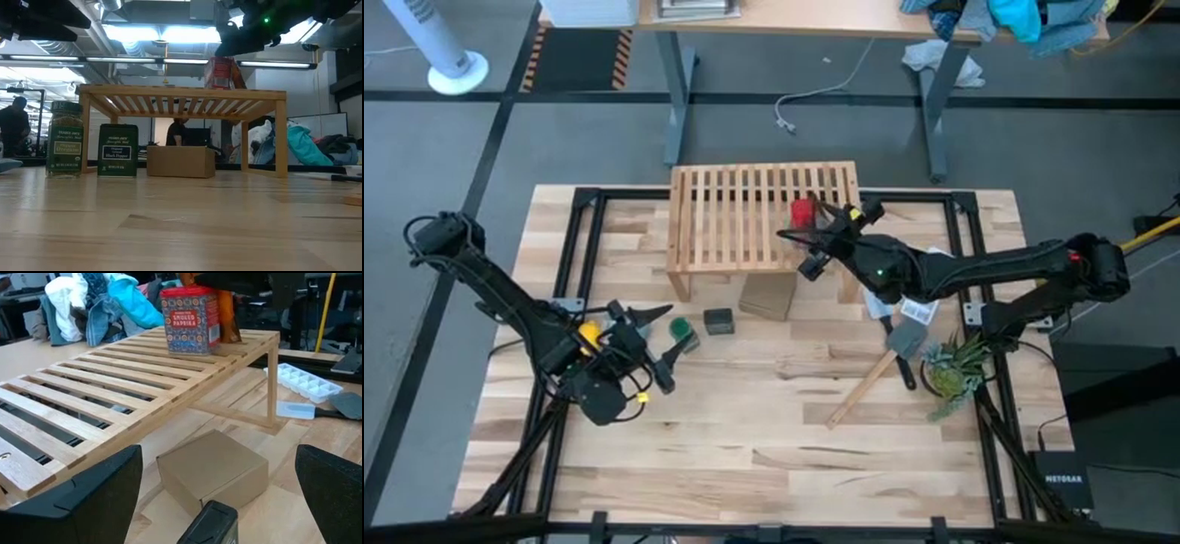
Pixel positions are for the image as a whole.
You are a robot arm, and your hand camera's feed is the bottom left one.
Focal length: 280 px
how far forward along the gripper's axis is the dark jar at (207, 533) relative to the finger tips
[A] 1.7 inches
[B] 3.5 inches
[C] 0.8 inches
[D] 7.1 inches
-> [B] 3.5 inches
